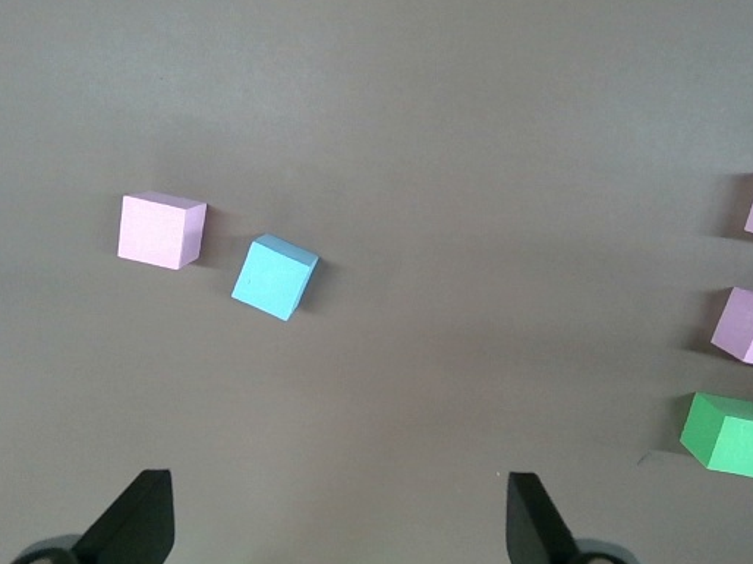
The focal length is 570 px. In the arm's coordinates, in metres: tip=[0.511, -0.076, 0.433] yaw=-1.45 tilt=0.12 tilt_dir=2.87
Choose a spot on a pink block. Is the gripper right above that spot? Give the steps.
Pink block: pixel (160, 224)
Spot straight below the gripper: (383, 268)
Offset right in the image ≈ -0.208 m
Offset up in the image ≈ 0.054 m
Image right, in the arm's axes = (cos(yaw), sin(yaw)) = (cos(-1.45), sin(-1.45)) = (0.121, -0.993)
Image up, in the arm's axes = (-sin(yaw), cos(yaw)) = (0.993, 0.121)
Move = offset right · image right + offset up · image up = -0.208 · (0.121, -0.993) + 0.054 · (0.993, 0.121) = (0.028, 0.213) m
Goal = tip + move = (0.511, -0.076) + (0.028, 0.213) = (0.539, 0.137) m
Length of the move = √(0.028² + 0.213²) = 0.215 m
Lined up (within 0.02 m)? 0.215 ≥ 0.02, so no
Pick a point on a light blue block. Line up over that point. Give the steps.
Light blue block: pixel (277, 265)
Spot straight below the gripper: (383, 268)
Offset right in the image ≈ -0.098 m
Offset up in the image ≈ 0.013 m
Image right, in the arm's axes = (cos(yaw), sin(yaw)) = (cos(-1.45), sin(-1.45)) = (0.121, -0.993)
Image up, in the arm's axes = (-sin(yaw), cos(yaw)) = (0.993, 0.121)
Move = offset right · image right + offset up · image up = -0.098 · (0.121, -0.993) + 0.013 · (0.993, 0.121) = (0.001, 0.099) m
Goal = tip + move = (0.511, -0.076) + (0.001, 0.099) = (0.512, 0.023) m
Length of the move = √(0.001² + 0.099²) = 0.099 m
Lined up to begin with (within 0.02 m)? 0.099 ≥ 0.02, so no
